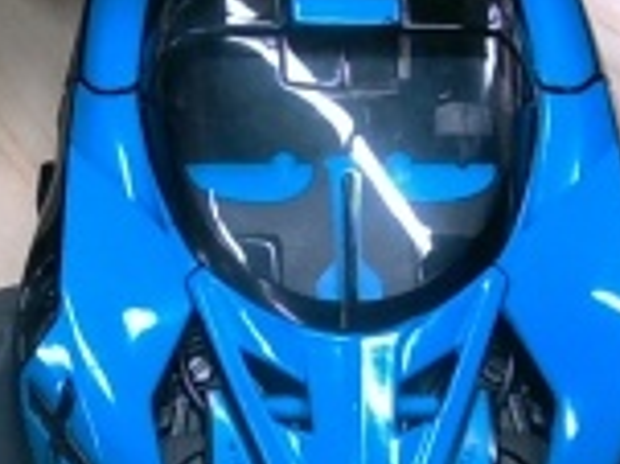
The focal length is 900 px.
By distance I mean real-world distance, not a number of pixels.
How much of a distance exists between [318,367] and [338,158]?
20 mm

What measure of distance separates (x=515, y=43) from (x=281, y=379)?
0.04 meters

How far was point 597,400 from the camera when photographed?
0.07 meters

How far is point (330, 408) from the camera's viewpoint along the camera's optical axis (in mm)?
72

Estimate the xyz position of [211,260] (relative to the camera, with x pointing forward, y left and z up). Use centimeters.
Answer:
(7.8, 0.9, -0.3)

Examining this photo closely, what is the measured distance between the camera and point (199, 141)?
0.08 meters

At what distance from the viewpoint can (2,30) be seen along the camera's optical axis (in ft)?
0.47

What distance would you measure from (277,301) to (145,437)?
1.6 cm

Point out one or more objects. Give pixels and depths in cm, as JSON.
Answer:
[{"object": "blue toy car", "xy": [346, 310], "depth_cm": 7.6}]

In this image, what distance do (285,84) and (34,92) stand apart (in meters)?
0.06

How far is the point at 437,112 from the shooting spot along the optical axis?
0.276 ft

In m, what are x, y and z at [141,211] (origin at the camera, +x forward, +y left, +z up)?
(0.080, 0.015, 0.002)

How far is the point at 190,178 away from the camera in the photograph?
8.2 centimetres

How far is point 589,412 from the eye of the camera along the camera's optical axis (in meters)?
0.07

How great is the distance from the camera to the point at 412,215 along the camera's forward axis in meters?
0.08
